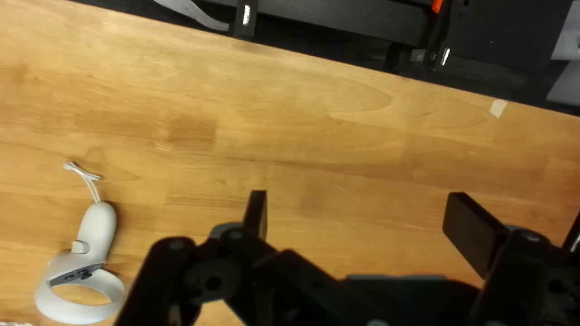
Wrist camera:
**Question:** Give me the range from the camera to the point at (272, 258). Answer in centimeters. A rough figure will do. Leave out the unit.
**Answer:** 10

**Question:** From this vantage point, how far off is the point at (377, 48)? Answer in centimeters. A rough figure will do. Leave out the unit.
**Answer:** 44

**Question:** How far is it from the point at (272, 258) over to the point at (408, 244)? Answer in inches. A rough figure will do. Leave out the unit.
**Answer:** 20

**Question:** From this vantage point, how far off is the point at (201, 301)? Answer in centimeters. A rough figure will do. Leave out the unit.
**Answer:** 11

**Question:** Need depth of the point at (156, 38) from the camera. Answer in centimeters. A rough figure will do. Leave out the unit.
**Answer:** 37

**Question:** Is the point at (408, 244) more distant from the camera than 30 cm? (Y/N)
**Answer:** Y.

